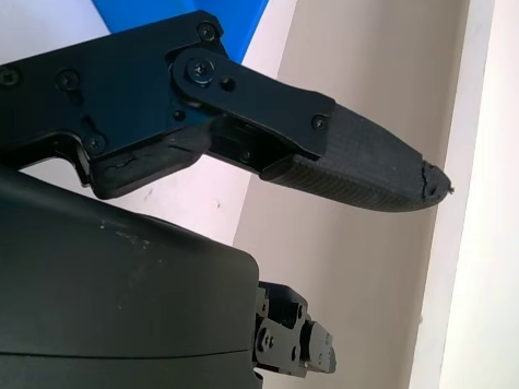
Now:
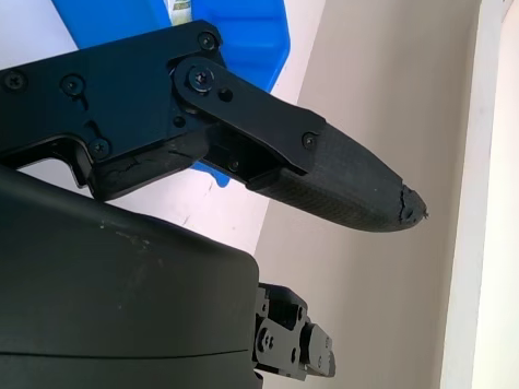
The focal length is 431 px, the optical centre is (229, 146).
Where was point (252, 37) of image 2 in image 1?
out of view
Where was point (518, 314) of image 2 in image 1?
[495, 222]
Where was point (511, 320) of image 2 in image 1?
[488, 228]
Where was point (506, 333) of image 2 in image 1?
[482, 240]
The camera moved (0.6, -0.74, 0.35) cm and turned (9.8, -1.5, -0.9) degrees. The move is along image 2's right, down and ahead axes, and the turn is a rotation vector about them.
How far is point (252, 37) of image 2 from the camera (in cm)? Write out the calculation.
In image 1: out of view, so can't triangulate
Depth by eye: about 34.0 cm
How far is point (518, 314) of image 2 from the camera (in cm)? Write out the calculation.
In image 1: (495, 222)
Lens distortion: small
With the camera's turn undone = (495, 222) rotated by (-9.8, 1.5, 0.9) degrees = (522, 308)
Parallax in y = 308 - 314 = -6 px, too small to triangulate
Depth by eye: about 53.5 cm
